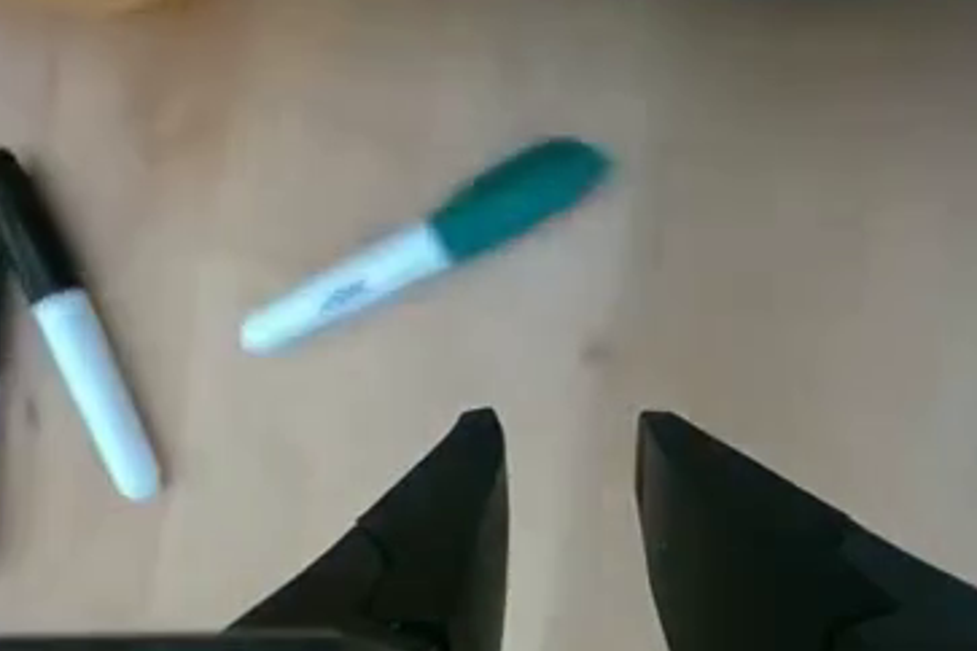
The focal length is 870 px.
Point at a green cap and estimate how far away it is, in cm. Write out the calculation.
Pixel: (542, 178)
Opposite edges: (441, 238), (596, 151)
Apparent size = sqrt((596 - 441)**2 + (238 - 151)**2) = 178 px
Real size ~ 3.7 cm
Distance from the camera = focal length * real size / apparent size = 870 * 3.7 / 178 = 18.1 cm
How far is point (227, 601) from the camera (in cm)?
20.0
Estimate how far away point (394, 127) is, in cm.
19.3
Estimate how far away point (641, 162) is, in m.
0.183
